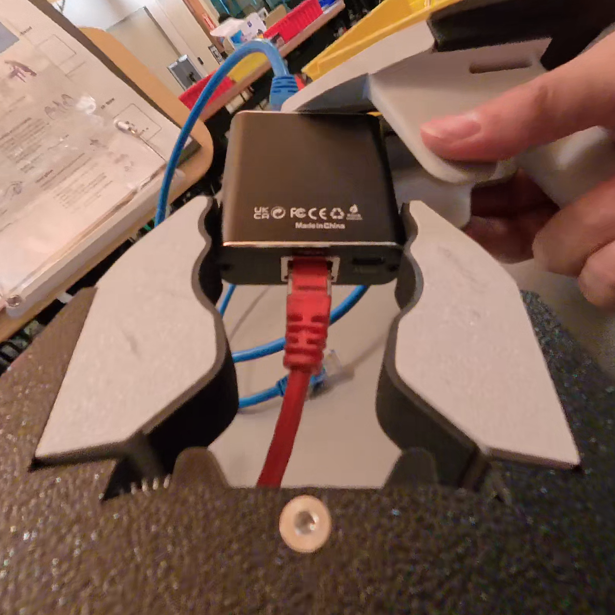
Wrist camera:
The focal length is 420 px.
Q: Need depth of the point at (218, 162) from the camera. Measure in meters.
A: 2.037 m
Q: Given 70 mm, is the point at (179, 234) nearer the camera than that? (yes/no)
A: no
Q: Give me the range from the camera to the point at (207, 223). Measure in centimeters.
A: 11.1 cm
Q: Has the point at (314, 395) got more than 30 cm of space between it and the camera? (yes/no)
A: no
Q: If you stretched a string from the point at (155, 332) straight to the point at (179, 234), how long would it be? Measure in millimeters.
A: 34 mm
